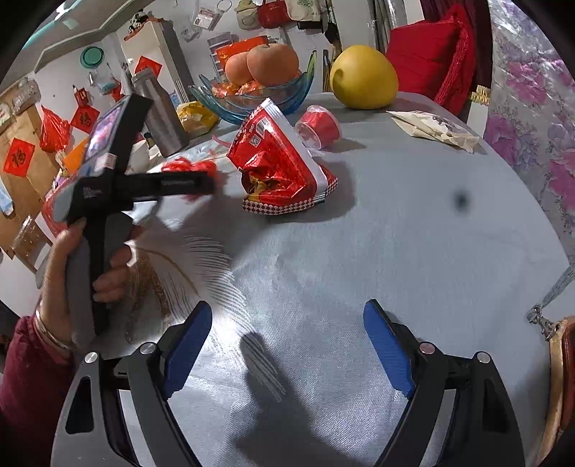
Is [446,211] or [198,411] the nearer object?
[198,411]

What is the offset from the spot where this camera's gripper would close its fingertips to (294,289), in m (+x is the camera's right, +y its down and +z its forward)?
(0.002, -0.008, 0.010)

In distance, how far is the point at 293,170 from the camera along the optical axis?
0.542ft

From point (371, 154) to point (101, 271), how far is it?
0.296 m

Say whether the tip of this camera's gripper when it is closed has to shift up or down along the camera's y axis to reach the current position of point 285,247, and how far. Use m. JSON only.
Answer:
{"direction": "up", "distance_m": 0.035}

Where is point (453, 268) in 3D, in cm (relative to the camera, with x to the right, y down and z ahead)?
(11.1, 1.6, 11.9)

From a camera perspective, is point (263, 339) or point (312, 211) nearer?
point (263, 339)

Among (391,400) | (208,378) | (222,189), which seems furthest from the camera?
(222,189)

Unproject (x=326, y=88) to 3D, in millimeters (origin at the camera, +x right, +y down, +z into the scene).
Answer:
(372, -1557, 1774)

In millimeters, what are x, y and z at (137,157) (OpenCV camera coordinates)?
(-304, -175, 339)

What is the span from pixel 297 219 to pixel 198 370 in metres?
0.135

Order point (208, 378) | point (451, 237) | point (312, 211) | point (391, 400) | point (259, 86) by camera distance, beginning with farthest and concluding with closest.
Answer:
point (259, 86)
point (312, 211)
point (451, 237)
point (208, 378)
point (391, 400)

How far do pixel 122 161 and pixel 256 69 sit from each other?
25.2 centimetres

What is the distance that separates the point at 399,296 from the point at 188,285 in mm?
152

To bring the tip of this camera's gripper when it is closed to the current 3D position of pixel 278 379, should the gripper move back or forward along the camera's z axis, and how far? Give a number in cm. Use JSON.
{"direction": "back", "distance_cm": 2.5}

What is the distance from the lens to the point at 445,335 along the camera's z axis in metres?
0.095

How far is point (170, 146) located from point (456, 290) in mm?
512

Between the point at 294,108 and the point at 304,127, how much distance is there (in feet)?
0.558

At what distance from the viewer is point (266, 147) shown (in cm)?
17.6

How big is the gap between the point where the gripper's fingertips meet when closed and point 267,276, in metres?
0.030

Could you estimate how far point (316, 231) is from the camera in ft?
0.547

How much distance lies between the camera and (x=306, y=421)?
0.280 feet

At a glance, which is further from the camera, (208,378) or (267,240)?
(267,240)

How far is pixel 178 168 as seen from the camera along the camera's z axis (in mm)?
231

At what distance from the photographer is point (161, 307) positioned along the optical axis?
15.0cm

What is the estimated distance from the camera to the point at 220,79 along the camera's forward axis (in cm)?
33.7

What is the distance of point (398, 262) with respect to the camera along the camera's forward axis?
5.24 inches
